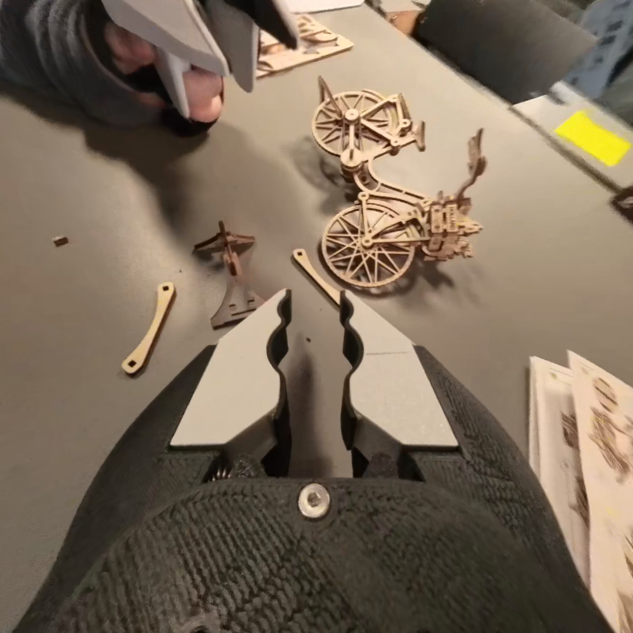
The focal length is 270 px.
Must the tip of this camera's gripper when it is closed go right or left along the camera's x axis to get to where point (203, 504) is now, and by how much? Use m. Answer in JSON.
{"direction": "left", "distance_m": 0.021}

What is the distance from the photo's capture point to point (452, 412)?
7.1cm

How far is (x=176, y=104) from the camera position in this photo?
0.496 feet

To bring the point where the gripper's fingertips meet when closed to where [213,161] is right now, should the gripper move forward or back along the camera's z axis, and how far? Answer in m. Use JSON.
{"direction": "forward", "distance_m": 0.066}

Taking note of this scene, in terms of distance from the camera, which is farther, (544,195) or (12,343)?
(544,195)

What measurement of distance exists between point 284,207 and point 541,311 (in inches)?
8.49

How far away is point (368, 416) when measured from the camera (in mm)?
70

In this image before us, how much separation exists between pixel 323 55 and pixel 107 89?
247 millimetres

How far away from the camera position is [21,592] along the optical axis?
0.341 ft

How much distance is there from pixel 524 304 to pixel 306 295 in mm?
170

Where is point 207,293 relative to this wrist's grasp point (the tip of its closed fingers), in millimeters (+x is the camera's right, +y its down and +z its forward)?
(-69, -1, 16)

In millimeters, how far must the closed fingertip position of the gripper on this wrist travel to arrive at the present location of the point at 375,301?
53

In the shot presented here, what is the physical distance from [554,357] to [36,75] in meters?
0.454

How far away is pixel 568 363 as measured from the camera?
0.189 m

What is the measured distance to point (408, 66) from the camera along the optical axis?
348 millimetres

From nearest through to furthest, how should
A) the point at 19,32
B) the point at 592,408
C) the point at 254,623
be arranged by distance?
the point at 254,623 < the point at 592,408 < the point at 19,32

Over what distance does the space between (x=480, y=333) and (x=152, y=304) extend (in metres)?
0.218

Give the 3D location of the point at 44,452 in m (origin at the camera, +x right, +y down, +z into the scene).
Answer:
(-0.126, 0.063, 0.123)

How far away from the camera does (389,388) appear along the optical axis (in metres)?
0.078

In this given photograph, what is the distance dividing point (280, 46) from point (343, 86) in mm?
90

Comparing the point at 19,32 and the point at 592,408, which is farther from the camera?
the point at 19,32

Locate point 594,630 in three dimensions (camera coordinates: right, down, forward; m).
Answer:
(0.041, 0.046, 0.039)

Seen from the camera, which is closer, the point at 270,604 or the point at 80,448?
the point at 270,604

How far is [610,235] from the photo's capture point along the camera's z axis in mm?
260

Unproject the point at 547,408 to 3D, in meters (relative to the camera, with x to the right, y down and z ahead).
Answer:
(0.142, 0.056, 0.163)

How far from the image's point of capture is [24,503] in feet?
0.376

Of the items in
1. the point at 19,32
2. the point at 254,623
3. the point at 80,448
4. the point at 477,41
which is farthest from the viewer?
the point at 477,41
